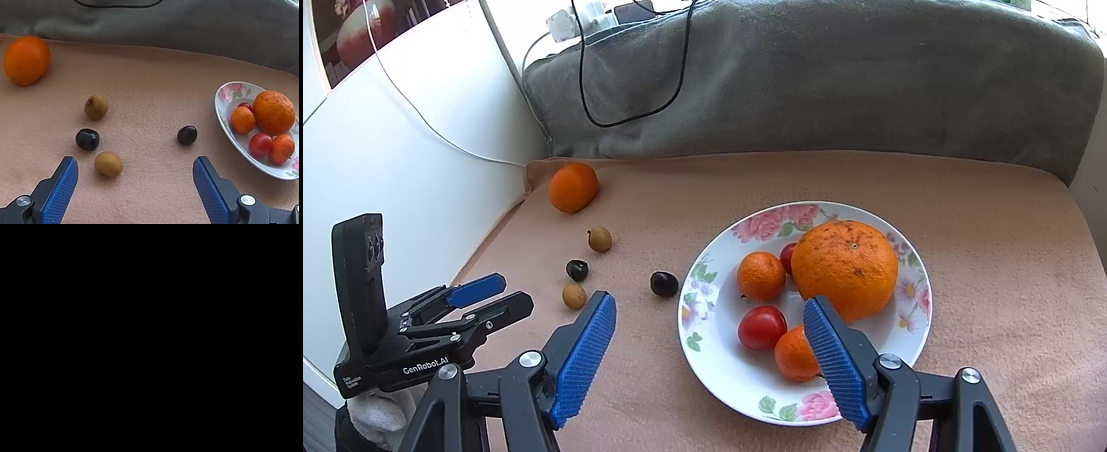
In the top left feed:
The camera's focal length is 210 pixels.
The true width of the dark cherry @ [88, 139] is 1.0 in.
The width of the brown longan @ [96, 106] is 1.1 in.
